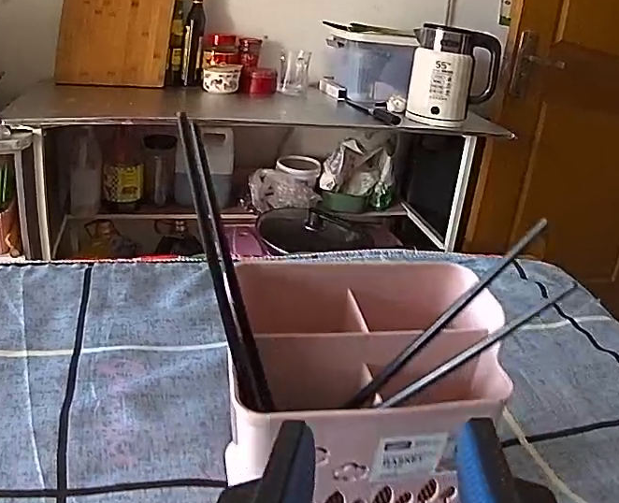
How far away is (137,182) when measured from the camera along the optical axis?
148.7 cm

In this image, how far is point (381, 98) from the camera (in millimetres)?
1454

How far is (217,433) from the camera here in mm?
378

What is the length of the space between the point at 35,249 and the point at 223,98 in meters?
0.570

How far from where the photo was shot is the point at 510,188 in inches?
60.54

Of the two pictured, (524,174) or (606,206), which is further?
(606,206)

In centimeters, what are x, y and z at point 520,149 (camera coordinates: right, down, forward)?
(57.1, -28.8, 149.0)

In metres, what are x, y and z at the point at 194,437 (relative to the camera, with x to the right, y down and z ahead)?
(-0.080, 0.124, 0.372)

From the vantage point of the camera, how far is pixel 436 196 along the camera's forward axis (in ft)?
5.268

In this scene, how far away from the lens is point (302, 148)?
1.690m

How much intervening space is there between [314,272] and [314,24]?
138.8 cm

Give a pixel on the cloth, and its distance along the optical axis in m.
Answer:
(17, 440), 0.339 m

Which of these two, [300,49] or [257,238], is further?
[300,49]

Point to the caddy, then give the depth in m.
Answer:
(364, 394), 0.286 m

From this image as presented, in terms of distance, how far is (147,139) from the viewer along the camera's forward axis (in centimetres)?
148.5

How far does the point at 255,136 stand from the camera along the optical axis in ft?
5.348

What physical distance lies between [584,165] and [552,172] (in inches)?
5.01

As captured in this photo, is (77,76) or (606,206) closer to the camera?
(77,76)

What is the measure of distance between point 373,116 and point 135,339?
971 millimetres
